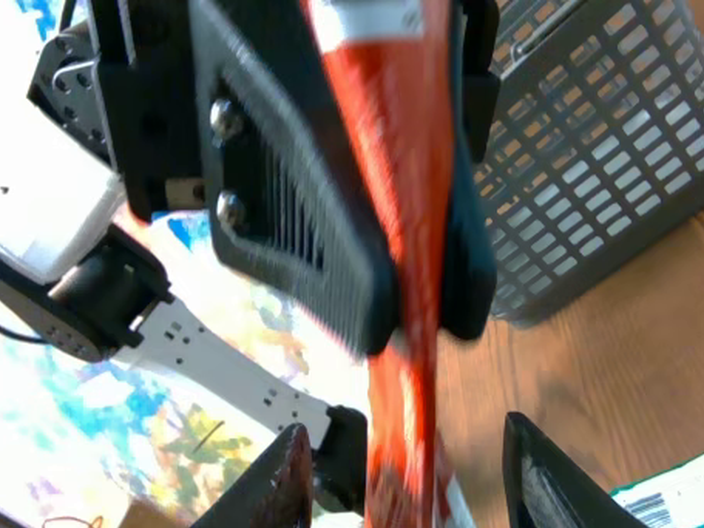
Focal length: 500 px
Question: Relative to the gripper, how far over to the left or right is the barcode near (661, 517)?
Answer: Approximately 0.192 meters to the right.

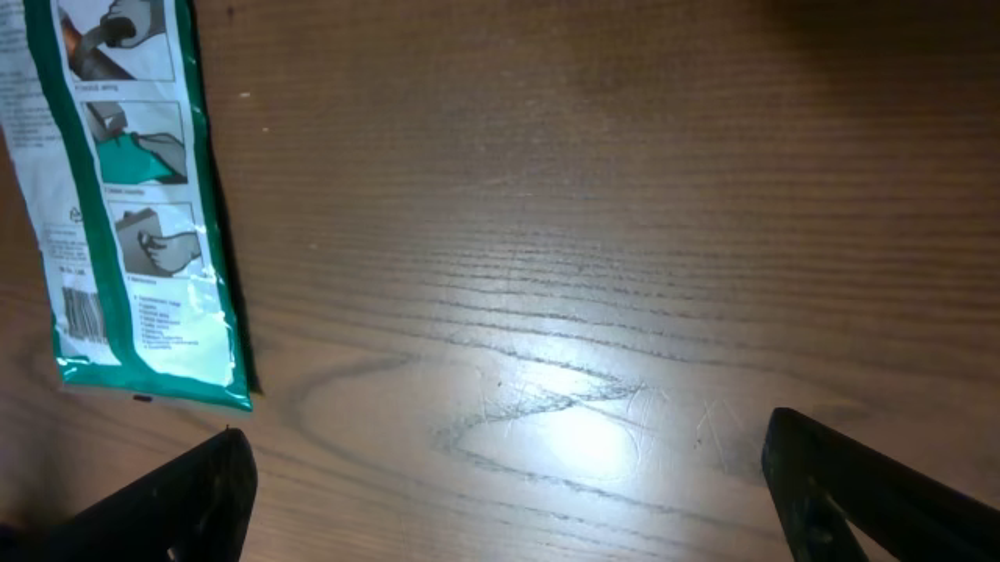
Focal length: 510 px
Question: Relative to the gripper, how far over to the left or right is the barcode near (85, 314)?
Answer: Approximately 0.237 meters to the left.

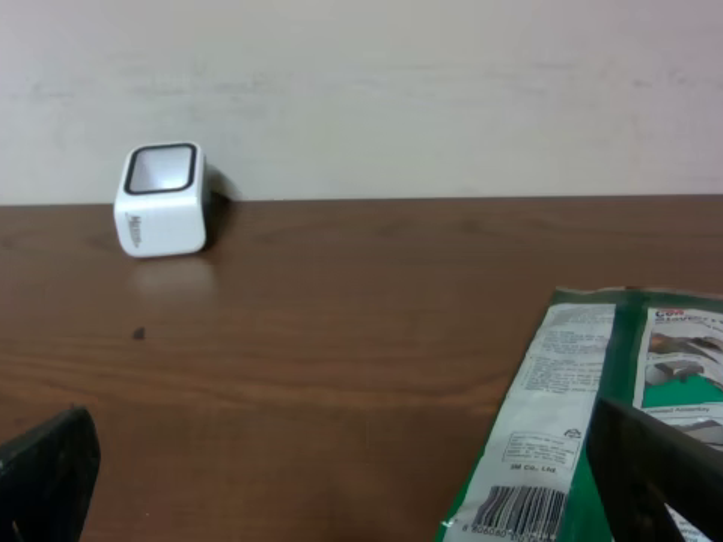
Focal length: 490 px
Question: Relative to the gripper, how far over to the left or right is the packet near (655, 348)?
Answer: Approximately 0.192 meters to the right.

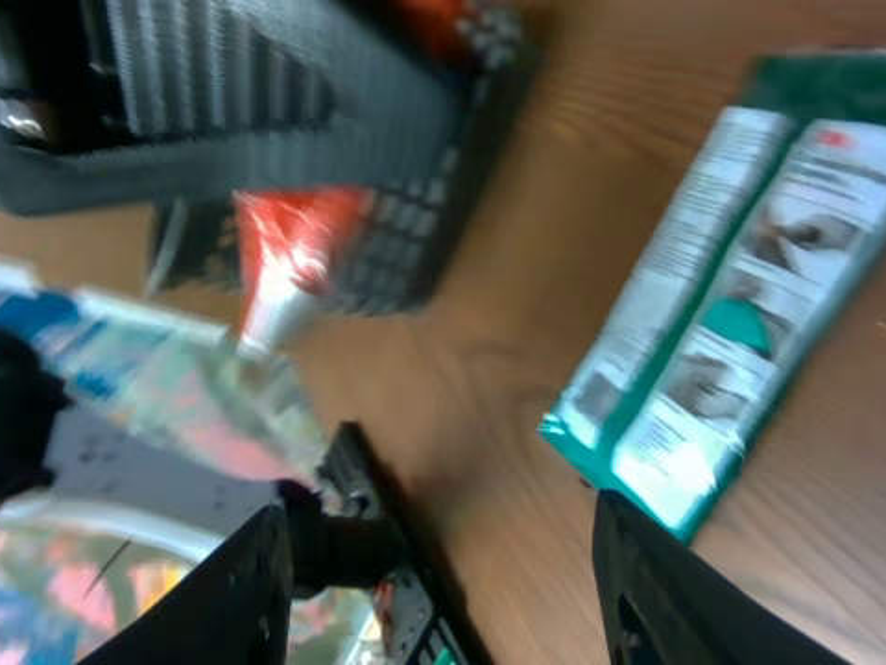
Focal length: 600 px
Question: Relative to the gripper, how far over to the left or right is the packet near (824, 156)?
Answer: Approximately 0.217 meters to the right.

